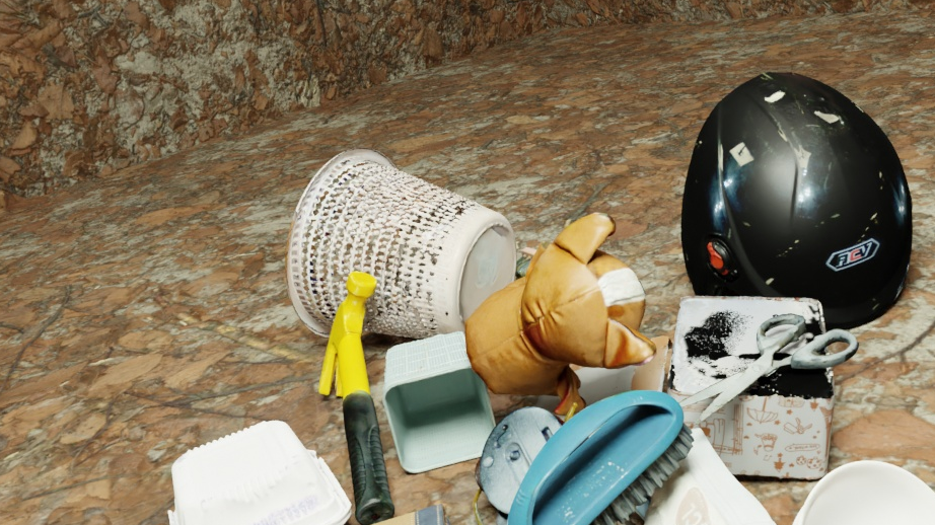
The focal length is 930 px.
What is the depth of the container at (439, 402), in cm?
86.4
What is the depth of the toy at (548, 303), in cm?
75.0
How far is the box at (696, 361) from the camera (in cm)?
79.9
